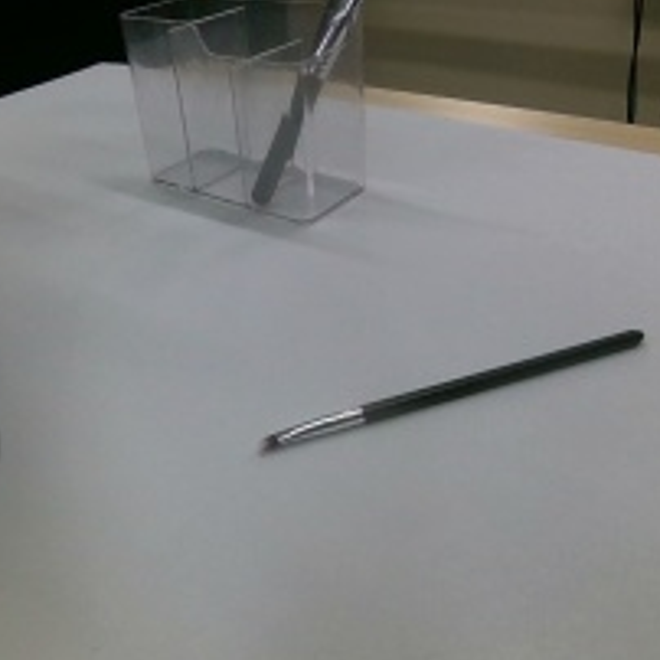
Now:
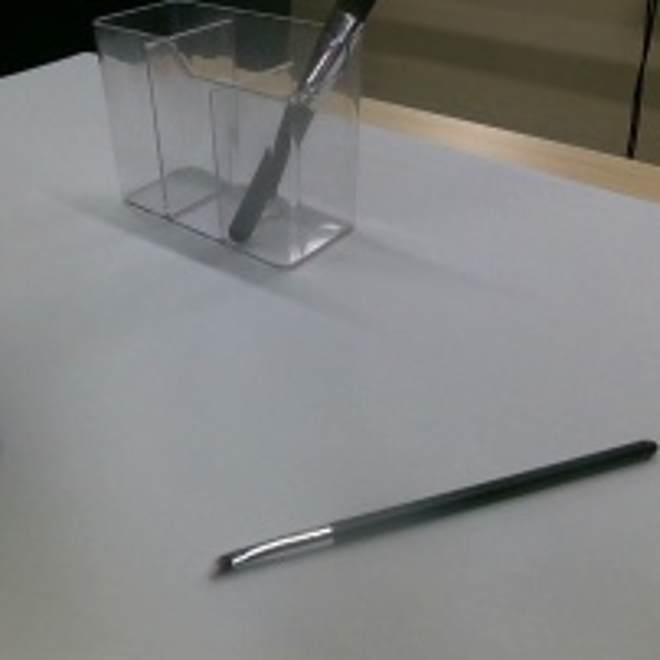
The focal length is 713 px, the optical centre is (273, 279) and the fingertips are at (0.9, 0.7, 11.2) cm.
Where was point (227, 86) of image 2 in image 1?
[243, 63]
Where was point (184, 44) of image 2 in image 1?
[204, 28]
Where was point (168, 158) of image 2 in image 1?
[193, 138]
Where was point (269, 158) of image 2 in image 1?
[286, 121]
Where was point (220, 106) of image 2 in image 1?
[238, 81]
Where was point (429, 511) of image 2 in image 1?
[446, 394]
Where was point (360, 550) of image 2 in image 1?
[385, 428]
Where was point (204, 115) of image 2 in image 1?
[224, 91]
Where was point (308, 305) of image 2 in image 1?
[328, 251]
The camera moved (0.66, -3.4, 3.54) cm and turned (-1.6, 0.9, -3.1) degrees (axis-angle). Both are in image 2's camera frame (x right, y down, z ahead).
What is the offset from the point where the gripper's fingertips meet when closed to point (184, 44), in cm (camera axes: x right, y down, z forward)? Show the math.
In image 1: (204, 28)
Lens distortion: small
Corrected for the turn = (204, 28) rotated by (1.6, -0.9, 3.1) degrees = (206, 1)
Parallax in y = 1 - 44 = -43 px
Pixels from centre = 1 - 279 = -278 px
Depth = (focal length × move down - pixels from centre × move ahead) / parallax = (713 × (-3.4) - (-278) × 3.54) / (-43) = (-2424.2 - (-984.12)) / (-43) = -1440.08 / (-43) = 33.5 cm
Right of the camera = (x - centre x) × depth / focal length = (184 - 273) × 33.5 / 713 = -4.2 cm
Down from the camera = (y - centre y) × depth / focal length = (44 - 279) × 33.5 / 713 = -11.0 cm
Offset = (right, down, depth) - fingertips = (-4.2, -11.0, 33.5) - (0.9, 0.7, 11.2) = (-5.1, -11.7, 22.3) cm
If I closed now, would that point be between the fingertips? no
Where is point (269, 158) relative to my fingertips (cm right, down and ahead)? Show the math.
In image 1: (286, 121)
Lens distortion: small
Corrected for the turn = (286, 121) rotated by (1.6, -0.9, 3.1) degrees = (284, 101)
Parallax in y = 101 - 158 = -57 px
Pixels from centre = 101 - 279 = -178 px
Depth = (focal length × move down - pixels from centre × move ahead) / parallax = (713 × (-3.4) - (-178) × 3.54) / (-57) = (-2424.2 - (-630.12)) / (-57) = -1794.08 / (-57) = 31.5 cm
Right of the camera = (x - centre x) × depth / focal length = (269 - 273) × 31.5 / 713 = -0.2 cm
Down from the camera = (y - centre y) × depth / focal length = (158 - 279) × 31.5 / 713 = -5.3 cm
Offset = (right, down, depth) - fingertips = (-0.2, -5.3, 31.5) - (0.9, 0.7, 11.2) = (-1.1, -6.0, 20.3) cm
If I closed now, would that point be between the fingertips? no
